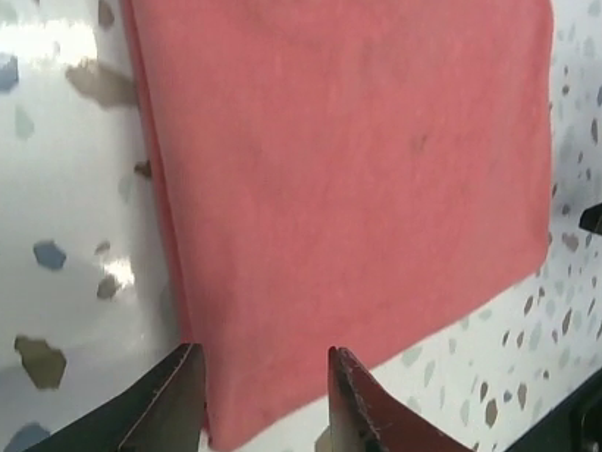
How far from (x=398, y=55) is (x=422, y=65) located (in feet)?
0.05

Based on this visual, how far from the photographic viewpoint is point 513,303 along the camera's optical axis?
0.35 meters

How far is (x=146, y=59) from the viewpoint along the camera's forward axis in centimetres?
16.4

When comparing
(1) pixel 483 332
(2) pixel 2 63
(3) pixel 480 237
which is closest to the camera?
(2) pixel 2 63

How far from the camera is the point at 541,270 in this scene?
1.243ft

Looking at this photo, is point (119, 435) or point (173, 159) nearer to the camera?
point (119, 435)

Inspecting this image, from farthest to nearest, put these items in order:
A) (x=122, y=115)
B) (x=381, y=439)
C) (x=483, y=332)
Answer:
(x=483, y=332) > (x=122, y=115) > (x=381, y=439)

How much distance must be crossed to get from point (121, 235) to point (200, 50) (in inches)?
2.39

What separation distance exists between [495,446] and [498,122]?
8.14 inches

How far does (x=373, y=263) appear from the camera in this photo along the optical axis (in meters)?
0.23

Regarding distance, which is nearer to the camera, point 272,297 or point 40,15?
point 40,15

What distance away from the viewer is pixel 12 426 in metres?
0.16

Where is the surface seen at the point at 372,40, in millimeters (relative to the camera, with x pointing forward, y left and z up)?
(222, -27, 70)

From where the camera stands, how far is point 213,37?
0.18 m

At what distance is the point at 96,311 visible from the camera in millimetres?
171

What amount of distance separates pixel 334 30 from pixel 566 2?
0.760ft

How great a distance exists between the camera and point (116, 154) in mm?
172

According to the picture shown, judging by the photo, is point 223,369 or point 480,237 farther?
point 480,237

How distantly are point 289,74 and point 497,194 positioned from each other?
15.0 centimetres

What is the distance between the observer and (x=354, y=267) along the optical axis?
22.5cm

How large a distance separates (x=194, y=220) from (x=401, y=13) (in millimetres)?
127

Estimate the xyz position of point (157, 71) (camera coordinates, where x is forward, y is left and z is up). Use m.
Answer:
(0.165, 0.041, 0.044)

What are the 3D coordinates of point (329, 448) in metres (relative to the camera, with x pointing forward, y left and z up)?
(0.249, -0.013, -0.099)
